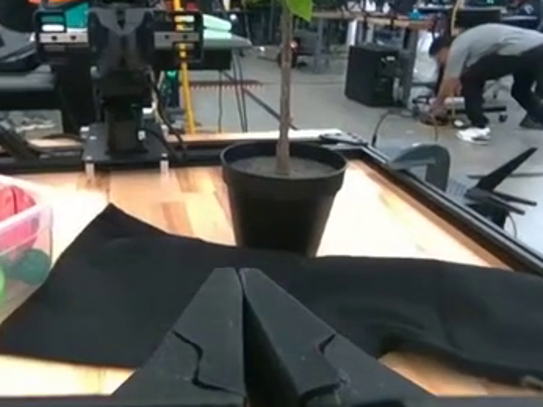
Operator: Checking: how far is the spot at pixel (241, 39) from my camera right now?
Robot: 110.7 cm.
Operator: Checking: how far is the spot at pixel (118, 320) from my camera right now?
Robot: 38.6 cm.
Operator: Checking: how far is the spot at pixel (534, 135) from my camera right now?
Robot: 409.8 cm.
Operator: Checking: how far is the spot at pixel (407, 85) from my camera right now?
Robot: 439.6 cm.
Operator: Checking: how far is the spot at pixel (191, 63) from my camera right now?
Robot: 59.0 cm.
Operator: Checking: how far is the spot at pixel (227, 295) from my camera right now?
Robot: 9.0 cm.
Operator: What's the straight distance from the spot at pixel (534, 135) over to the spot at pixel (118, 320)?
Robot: 429.1 cm.
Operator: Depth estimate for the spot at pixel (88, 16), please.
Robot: 50.3 cm.
